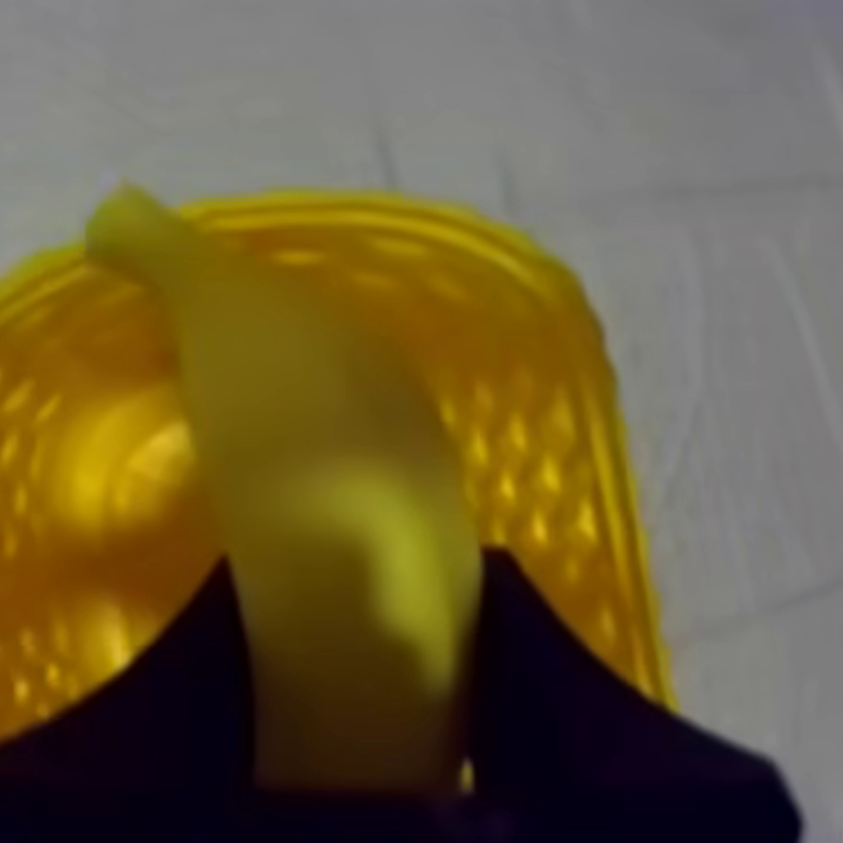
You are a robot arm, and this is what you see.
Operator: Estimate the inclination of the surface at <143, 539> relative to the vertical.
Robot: 89°
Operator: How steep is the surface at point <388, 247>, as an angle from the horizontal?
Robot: 67°
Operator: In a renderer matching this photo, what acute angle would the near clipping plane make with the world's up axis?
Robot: 76°
